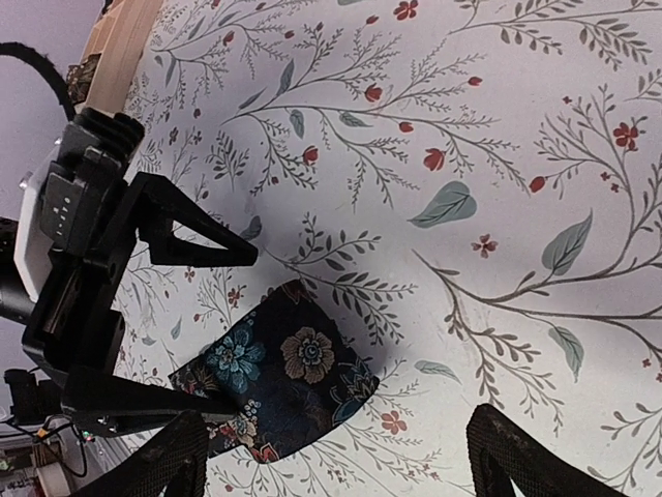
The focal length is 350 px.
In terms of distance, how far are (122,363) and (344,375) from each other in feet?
1.075

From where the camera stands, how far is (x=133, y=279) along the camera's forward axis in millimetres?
330

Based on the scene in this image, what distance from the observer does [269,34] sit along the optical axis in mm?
241

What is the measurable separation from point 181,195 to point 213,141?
91 mm

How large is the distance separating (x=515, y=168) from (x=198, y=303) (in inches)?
9.36

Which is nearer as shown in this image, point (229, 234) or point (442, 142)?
point (442, 142)

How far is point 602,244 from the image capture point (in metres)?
0.121

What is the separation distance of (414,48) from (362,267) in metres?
0.127

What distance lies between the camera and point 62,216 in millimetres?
94

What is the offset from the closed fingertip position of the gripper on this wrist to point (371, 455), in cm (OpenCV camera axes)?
(2.1, 6.5, 8.1)

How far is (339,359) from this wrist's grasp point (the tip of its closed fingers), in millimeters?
62

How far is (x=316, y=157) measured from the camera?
0.680 feet

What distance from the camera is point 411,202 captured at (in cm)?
17.3

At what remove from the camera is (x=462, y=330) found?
155 millimetres

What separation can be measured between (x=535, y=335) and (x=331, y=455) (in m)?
0.136

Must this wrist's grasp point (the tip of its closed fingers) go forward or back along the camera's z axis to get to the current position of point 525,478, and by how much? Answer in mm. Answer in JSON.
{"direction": "back", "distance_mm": 36}

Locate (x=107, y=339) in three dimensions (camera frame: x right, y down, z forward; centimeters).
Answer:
(-12.3, 5.1, 16.1)

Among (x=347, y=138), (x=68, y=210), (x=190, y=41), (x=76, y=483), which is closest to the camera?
(x=68, y=210)

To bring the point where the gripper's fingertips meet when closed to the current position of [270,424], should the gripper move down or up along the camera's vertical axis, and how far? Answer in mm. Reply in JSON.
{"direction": "down", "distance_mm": 26}

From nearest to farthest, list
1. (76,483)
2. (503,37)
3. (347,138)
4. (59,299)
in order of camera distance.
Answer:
(59,299) → (503,37) → (347,138) → (76,483)

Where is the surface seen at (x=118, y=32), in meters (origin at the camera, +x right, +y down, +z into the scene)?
(-0.280, -0.279, 0.345)

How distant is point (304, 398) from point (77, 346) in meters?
0.111

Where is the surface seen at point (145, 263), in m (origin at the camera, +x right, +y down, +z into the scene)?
(-0.185, 0.017, 0.316)

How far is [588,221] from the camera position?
125 millimetres

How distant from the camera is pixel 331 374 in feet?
0.490

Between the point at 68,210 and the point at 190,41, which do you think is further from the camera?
the point at 190,41

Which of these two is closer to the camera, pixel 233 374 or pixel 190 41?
pixel 233 374
